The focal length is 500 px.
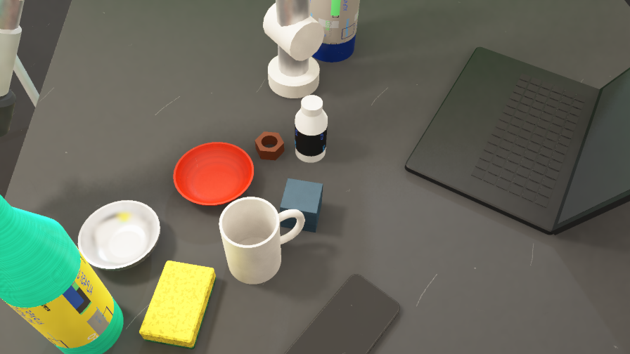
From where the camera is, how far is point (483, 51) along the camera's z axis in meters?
0.91

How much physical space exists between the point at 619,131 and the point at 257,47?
1.969 feet

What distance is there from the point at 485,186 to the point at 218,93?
45.3 centimetres

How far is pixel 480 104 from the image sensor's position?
82.9 cm

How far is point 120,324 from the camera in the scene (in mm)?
590

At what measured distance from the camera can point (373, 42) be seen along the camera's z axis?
0.94 meters

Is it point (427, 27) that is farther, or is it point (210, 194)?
point (427, 27)

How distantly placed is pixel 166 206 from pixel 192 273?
133 millimetres

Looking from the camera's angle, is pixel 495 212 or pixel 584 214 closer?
pixel 584 214

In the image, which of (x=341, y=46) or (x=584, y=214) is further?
(x=341, y=46)

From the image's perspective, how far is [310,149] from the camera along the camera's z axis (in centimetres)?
73.3

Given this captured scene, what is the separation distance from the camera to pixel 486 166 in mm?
747

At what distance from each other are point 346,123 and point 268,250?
302mm

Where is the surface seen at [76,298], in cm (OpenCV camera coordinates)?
(-23.0, 11.7, 48.5)

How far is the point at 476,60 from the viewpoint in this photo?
0.90 meters

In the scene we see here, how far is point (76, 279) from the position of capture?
0.47m

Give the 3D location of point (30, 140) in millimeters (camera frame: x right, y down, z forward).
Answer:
(-437, -56, 768)
